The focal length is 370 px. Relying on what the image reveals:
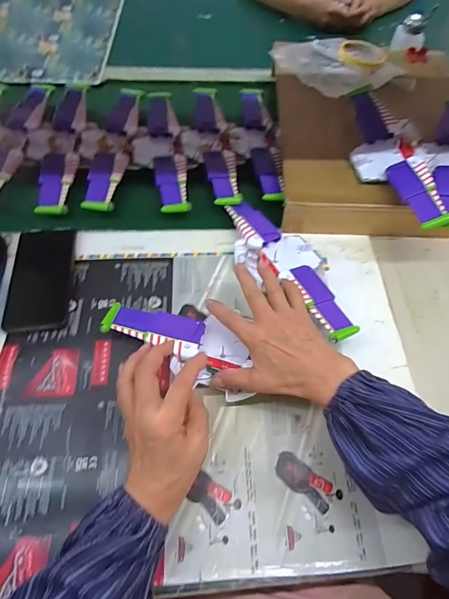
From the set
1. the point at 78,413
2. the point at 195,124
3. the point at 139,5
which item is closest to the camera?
the point at 78,413

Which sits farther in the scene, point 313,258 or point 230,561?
point 313,258

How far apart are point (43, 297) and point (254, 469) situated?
1.110 feet

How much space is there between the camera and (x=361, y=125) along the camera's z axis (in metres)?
0.587

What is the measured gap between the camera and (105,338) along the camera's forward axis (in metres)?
0.470

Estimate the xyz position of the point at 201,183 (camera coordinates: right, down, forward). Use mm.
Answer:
(-33, -186, 611)

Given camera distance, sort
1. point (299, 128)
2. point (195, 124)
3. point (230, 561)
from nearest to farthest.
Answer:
point (230, 561) < point (299, 128) < point (195, 124)

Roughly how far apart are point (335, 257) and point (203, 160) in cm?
27.2

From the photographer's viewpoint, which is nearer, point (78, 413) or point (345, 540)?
point (345, 540)

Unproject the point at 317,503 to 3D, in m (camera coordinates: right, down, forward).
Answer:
(0.098, 0.213, 0.373)

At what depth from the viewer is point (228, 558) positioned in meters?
0.352

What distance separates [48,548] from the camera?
14.21 inches

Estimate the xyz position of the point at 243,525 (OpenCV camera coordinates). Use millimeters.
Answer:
(20, 228, 366)

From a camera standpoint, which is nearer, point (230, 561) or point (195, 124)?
point (230, 561)

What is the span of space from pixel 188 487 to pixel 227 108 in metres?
0.618

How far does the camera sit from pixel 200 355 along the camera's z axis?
39.0 cm

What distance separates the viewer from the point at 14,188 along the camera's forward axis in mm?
587

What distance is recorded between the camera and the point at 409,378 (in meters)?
0.440

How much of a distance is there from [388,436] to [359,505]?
11.5 centimetres

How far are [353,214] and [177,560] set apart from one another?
47.4cm

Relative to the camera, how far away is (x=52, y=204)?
1.880 ft

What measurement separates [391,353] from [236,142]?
0.428m

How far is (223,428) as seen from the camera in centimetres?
41.7
